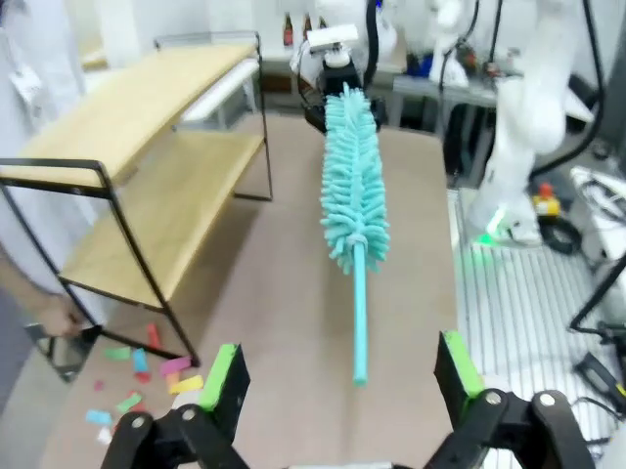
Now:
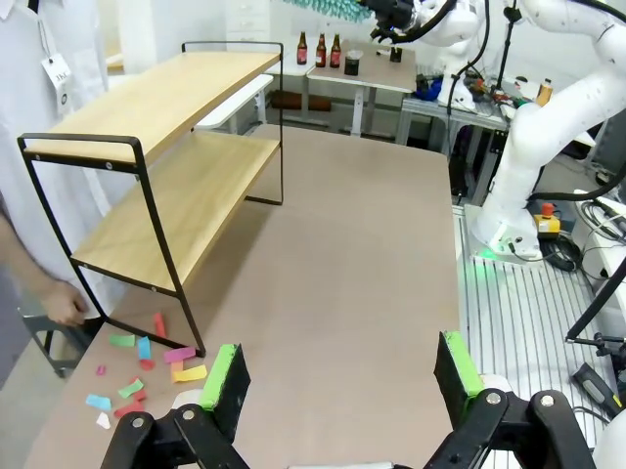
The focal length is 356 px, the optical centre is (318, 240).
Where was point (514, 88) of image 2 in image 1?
[506, 62]
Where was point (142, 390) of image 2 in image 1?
[140, 403]
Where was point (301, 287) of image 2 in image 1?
[294, 288]
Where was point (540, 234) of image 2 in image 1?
[538, 216]
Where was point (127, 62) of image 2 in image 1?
[110, 55]
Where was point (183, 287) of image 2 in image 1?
[169, 303]
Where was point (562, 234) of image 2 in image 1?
[561, 216]
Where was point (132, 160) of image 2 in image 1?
[99, 185]
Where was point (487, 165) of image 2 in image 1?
[483, 142]
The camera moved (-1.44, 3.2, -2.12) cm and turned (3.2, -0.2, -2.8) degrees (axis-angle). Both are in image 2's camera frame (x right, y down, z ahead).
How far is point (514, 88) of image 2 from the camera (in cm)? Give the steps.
In image 1: (506, 62)
Lens distortion: too large to triangulate
Depth ≈ 200.9 cm
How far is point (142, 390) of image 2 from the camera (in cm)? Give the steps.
In image 1: (140, 403)
Lens distortion: too large to triangulate
Depth ≈ 45.7 cm
